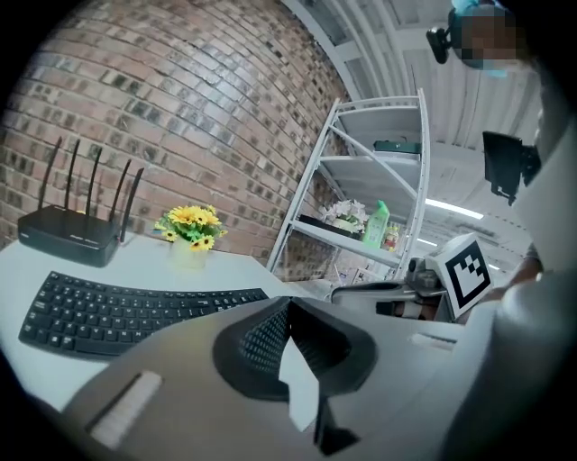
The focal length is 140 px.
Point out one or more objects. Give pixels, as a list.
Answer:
- keyboard (118, 310)

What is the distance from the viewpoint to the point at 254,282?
1.434 ft

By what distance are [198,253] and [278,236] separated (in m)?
0.493

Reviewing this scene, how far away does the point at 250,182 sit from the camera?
1.899ft

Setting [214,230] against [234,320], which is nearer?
[234,320]

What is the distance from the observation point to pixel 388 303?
11.1cm

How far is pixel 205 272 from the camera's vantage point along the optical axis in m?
0.356

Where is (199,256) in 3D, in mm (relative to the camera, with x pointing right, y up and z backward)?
(-253, -75, -346)

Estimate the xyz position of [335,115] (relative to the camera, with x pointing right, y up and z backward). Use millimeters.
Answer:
(332, 800, -753)

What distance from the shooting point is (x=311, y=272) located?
122.7 centimetres

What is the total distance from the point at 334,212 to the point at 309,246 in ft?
1.582

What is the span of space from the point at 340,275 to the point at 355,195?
2.576ft

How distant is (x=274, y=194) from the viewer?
0.693m

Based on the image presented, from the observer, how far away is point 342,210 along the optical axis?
618 millimetres

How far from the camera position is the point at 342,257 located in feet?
5.620

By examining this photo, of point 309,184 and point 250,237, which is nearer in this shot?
point 250,237

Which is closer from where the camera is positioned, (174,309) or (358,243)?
(174,309)

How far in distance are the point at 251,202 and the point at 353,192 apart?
0.812 metres
